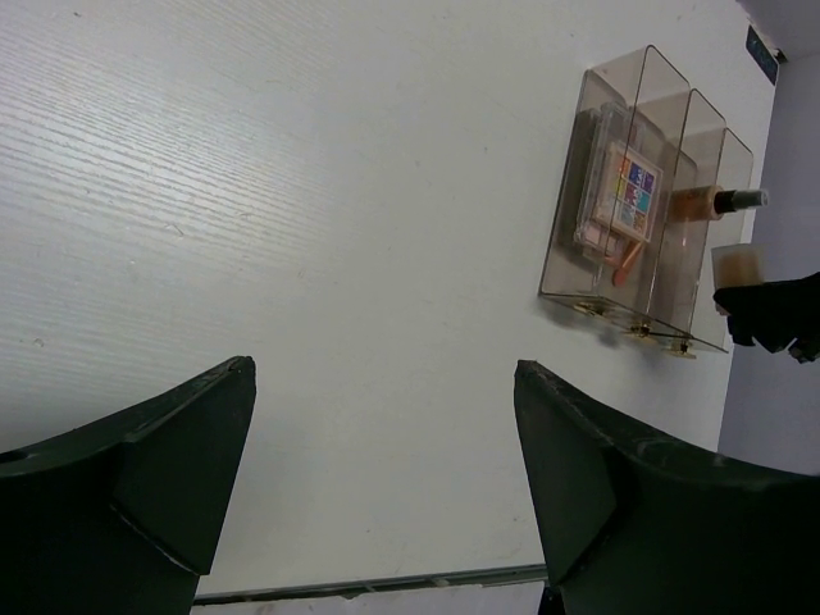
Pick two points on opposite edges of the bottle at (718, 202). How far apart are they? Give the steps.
Physical span ≈ 3.4 cm
Endpoints: (718, 186), (718, 219)
Apparent span = 219 - 186 = 33 px
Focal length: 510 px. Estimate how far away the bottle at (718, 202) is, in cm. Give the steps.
Depth = focal length · physical span / apparent span = 510 · 3.4 / 33 = 52.5 cm
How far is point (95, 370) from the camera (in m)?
0.26
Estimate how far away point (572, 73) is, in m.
0.46
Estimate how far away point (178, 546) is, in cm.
10.1
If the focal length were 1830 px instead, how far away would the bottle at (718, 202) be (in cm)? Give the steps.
Depth = focal length · physical span / apparent span = 1830 · 3.4 / 33 = 188.5 cm
